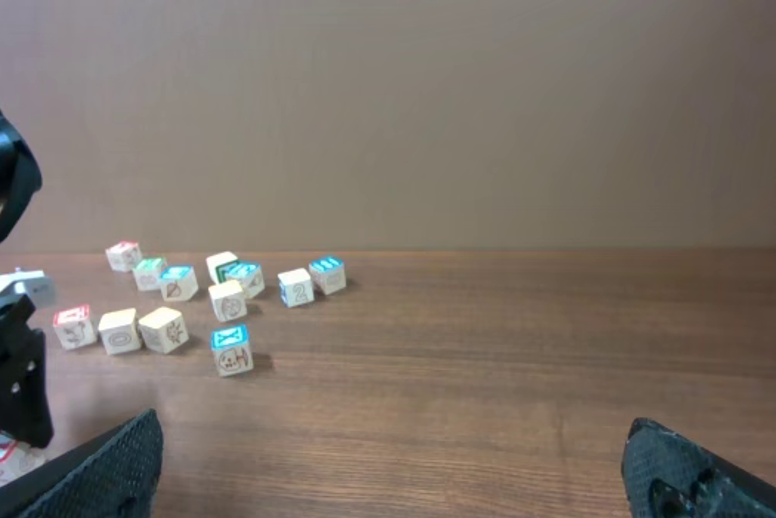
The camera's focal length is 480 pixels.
Sideways distance, fingertips to the small wooden cube located at (117, 324)? (Unit: cm) Use signs: + is right. -26.2
How far does the TCP still need to travel forward to reach the level of the small wooden cube located at (117, 324)? (Unit: cm) 31.1
